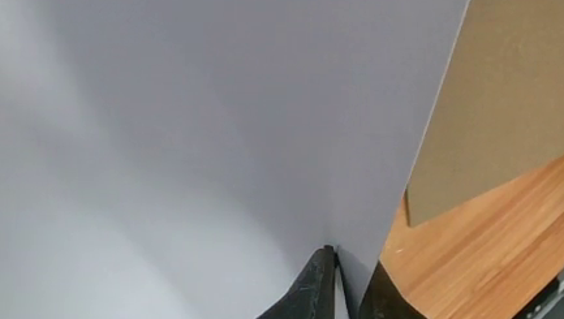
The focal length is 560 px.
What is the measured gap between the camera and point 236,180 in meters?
0.202

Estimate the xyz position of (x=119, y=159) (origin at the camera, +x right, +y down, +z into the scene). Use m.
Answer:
(-0.048, 0.000, 0.176)

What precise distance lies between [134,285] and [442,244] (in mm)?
167

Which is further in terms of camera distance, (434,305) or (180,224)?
(434,305)

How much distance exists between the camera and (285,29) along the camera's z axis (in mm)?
181

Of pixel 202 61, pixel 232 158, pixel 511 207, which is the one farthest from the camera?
pixel 511 207

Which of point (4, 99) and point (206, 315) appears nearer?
point (4, 99)

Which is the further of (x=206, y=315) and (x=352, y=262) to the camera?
(x=206, y=315)

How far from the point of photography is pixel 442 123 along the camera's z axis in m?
0.240

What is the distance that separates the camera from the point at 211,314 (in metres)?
0.226

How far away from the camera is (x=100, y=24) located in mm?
157

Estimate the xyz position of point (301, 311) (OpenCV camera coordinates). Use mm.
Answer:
(4, 27, 98)

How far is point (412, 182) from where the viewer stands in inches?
9.99

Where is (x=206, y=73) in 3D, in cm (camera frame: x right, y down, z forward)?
(-2.3, -2.6, 17.8)

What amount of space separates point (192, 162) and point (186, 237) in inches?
1.18

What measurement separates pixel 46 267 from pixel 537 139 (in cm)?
22.6

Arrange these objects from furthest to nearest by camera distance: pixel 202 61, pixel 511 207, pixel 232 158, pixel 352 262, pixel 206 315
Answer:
1. pixel 511 207
2. pixel 206 315
3. pixel 232 158
4. pixel 202 61
5. pixel 352 262

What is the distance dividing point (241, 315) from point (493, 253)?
0.176 metres

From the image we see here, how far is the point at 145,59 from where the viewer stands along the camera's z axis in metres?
0.167

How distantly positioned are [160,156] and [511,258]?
0.258 meters

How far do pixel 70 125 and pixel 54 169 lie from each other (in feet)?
0.046

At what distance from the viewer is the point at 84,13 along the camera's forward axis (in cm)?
15.3

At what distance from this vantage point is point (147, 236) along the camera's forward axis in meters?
0.194
